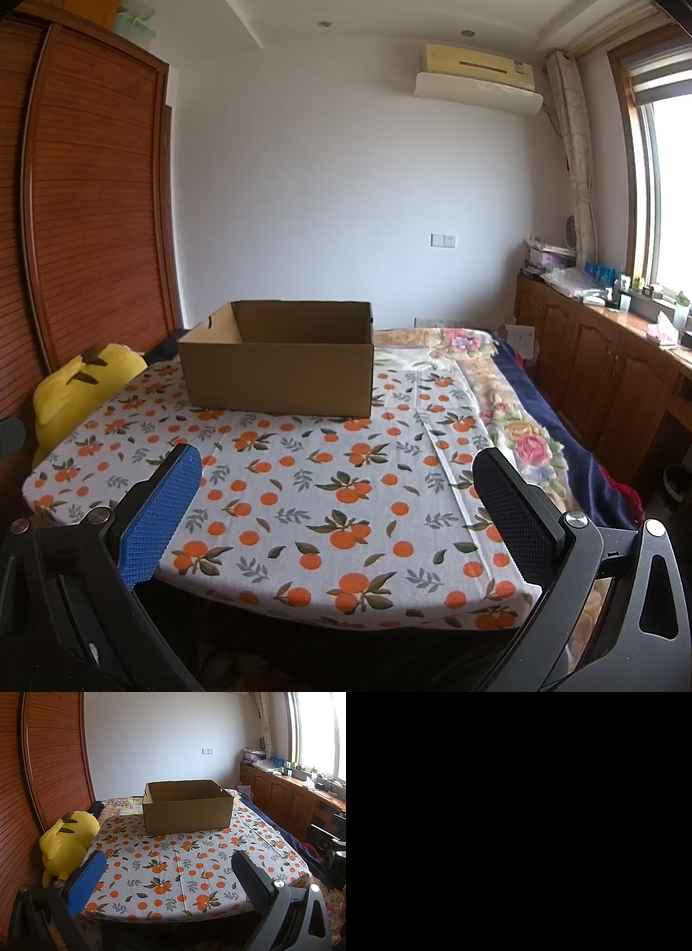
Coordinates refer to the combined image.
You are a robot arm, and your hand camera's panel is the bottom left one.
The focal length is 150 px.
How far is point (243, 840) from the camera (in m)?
0.45
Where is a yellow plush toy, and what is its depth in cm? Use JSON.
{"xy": [66, 842], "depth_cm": 54.8}
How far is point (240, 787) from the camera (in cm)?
212.7
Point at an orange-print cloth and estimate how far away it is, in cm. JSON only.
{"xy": [183, 866], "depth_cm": 37.1}
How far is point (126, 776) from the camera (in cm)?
218.0
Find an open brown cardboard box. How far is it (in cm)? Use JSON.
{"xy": [188, 811], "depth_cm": 47.6}
